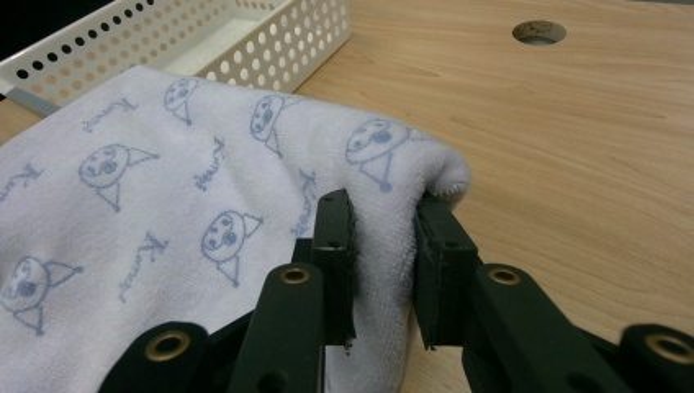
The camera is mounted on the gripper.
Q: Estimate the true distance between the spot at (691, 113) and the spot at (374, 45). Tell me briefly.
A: Somewhere around 0.278 m.
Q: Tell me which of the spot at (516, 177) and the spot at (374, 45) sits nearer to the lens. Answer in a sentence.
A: The nearer one is the spot at (516, 177).
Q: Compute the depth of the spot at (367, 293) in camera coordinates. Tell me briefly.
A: 0.087 m or so.
